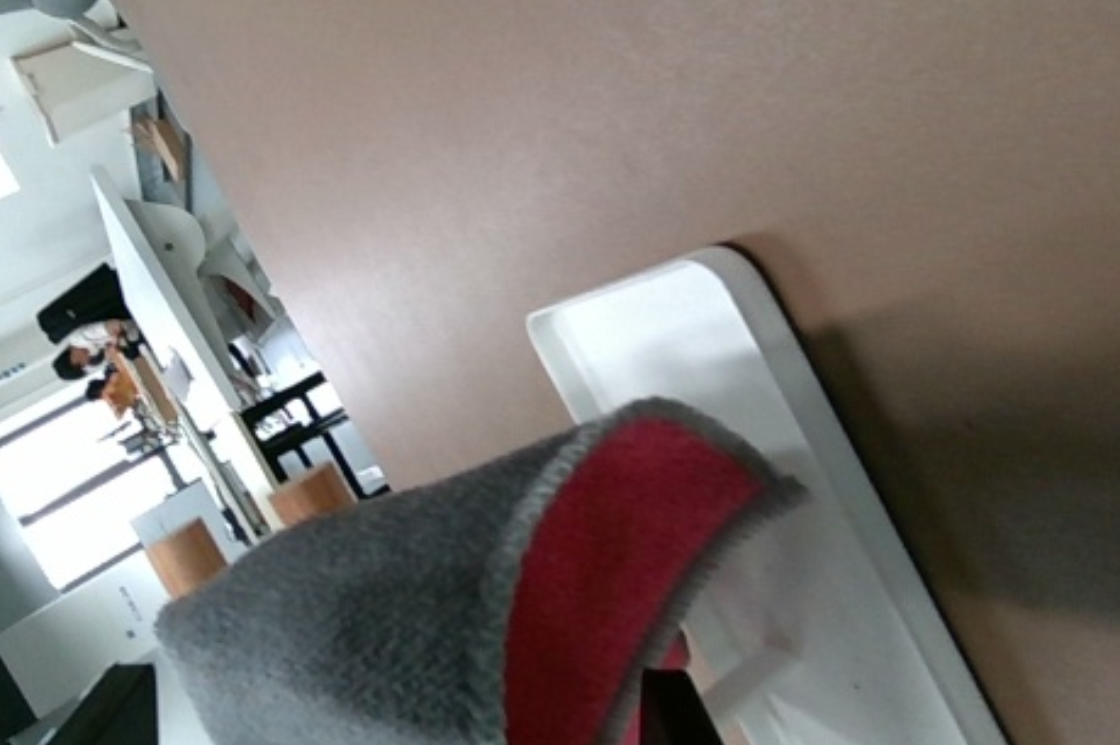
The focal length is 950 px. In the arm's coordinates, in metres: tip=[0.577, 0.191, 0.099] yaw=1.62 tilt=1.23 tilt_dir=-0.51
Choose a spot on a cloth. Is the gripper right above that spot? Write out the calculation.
Cloth: pixel (378, 670)
Spot straight below the gripper: (398, 696)
Offset right in the picture ≈ 0.000 m
Offset up in the picture ≈ 0.025 m
Picture right, in the arm's axes = (cos(yaw), sin(yaw)) = (cos(1.62), sin(1.62)) = (-0.049, 0.999)
Picture up, in the arm's axes = (-sin(yaw), cos(yaw)) = (-0.999, -0.049)
Move = offset right × picture right + offset up × picture up = 0.000 × (-0.049, 0.999) + 0.025 × (-0.999, -0.049) = (-0.025, -0.001) m
Target = tip + move = (0.577, 0.191) + (-0.025, -0.001) = (0.552, 0.190) m
Length of the move = √((-0.025)² + (-0.001)²) = 0.025 m
Lined up (within 0.02 m)? 0.025 ≥ 0.02, so no
